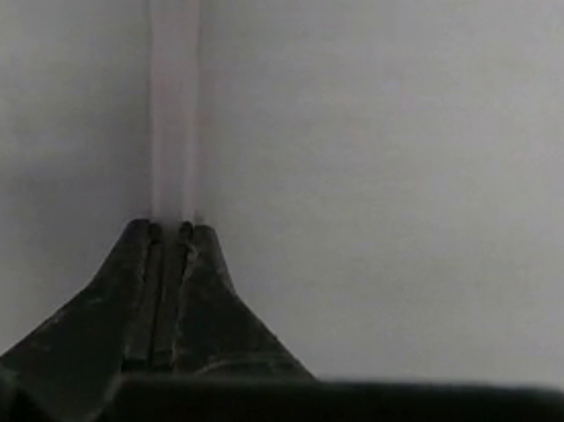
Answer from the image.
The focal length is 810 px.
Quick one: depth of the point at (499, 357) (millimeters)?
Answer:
171 mm
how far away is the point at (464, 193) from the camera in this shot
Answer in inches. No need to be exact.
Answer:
6 in
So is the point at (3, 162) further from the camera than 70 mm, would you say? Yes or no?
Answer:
yes
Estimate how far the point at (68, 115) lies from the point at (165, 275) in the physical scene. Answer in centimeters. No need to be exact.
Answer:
4 cm
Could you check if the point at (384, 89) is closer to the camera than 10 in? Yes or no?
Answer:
yes
